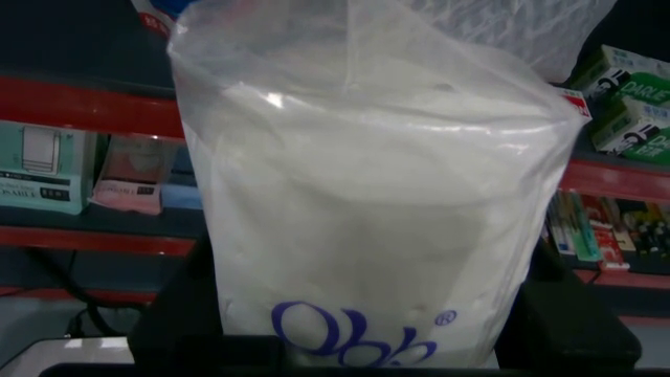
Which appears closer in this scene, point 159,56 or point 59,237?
point 159,56

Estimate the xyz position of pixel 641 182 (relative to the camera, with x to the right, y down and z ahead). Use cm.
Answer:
(35.5, -0.9, 39.1)

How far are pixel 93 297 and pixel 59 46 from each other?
2.663ft

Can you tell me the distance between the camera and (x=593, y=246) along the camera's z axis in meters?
0.828

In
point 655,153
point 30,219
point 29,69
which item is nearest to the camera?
point 29,69

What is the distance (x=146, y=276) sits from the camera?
907mm

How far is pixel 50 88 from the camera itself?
11.08 inches

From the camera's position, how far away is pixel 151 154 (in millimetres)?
669

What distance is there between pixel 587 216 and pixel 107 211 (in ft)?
3.541

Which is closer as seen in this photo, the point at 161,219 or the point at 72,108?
the point at 72,108

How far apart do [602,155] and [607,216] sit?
0.667 m

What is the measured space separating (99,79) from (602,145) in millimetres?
490

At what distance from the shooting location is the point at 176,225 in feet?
2.171

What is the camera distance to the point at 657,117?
34.2cm

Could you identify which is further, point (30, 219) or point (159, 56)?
point (30, 219)

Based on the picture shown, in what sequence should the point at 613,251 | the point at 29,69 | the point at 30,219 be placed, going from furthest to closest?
1. the point at 613,251
2. the point at 30,219
3. the point at 29,69

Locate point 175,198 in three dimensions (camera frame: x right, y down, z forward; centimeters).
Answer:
(-29.1, 1.6, 65.7)

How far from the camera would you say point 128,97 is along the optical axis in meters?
0.290

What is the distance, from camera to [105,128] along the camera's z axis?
0.301 meters

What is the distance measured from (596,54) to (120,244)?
78.0 cm

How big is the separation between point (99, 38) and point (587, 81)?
0.503 metres

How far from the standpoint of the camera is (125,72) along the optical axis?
0.951 feet

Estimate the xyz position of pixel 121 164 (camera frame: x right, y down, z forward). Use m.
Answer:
(-0.389, -0.047, 0.652)
